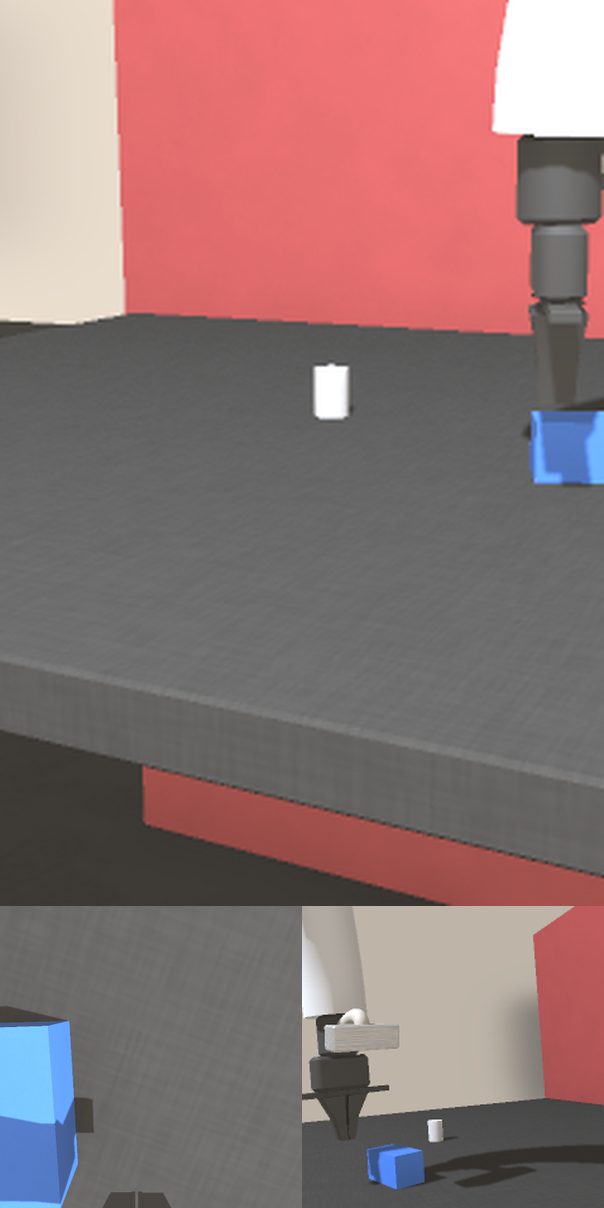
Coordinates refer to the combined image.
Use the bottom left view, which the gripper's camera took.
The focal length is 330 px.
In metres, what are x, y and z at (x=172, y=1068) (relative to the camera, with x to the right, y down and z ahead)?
(0.009, 0.005, 0.137)

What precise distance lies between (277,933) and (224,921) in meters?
0.02

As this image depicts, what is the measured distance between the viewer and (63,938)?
128 mm

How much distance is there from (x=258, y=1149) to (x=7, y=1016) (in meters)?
0.12

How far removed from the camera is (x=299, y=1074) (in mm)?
140

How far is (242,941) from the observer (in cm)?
13.1

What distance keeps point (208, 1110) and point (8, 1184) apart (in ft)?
0.26

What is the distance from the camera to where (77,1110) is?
0.456 ft

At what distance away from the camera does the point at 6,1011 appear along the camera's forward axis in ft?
0.43

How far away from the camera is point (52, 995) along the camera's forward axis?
0.13 metres

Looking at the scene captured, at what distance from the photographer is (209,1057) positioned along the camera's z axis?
137 millimetres

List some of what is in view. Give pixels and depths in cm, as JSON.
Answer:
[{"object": "block", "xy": [13, 1112], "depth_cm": 10.5}]

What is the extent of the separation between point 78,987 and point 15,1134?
0.197 feet

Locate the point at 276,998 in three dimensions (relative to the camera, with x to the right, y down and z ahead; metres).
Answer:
(0.049, -0.023, 0.135)

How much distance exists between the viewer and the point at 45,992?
0.429 feet
